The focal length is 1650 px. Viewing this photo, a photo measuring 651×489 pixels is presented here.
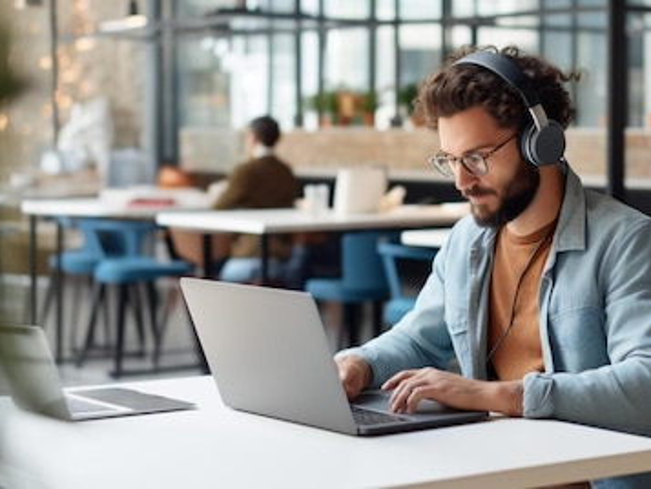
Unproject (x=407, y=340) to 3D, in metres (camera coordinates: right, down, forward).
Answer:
(0.15, 0.17, 2.94)

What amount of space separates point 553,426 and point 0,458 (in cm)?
207

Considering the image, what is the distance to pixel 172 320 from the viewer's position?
11.3 metres

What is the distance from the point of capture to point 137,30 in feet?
41.4

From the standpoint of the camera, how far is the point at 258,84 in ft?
52.8

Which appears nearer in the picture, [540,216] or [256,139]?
[540,216]

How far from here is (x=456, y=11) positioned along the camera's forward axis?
50.7 feet

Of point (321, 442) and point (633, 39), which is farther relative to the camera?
point (633, 39)

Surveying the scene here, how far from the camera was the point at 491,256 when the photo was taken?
113 inches

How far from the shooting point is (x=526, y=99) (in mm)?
2798

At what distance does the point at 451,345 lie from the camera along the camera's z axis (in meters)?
3.01

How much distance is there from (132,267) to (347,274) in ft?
4.55

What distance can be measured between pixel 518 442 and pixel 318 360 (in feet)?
0.98

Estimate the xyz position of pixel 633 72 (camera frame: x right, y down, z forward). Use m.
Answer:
(2.89, -1.62, 15.61)

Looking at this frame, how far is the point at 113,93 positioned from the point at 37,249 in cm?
1606

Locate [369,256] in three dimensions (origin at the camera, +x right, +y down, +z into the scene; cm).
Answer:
(20, 5, 761)

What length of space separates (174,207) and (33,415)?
28.5ft

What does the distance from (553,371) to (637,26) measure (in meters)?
12.2

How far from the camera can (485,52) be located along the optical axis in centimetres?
287

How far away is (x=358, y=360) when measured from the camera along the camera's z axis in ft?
9.03

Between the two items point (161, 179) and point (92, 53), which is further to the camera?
point (92, 53)

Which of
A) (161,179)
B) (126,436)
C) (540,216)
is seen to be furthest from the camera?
(161,179)

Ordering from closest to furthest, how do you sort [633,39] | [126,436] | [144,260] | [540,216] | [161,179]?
[126,436] < [540,216] < [144,260] < [161,179] < [633,39]
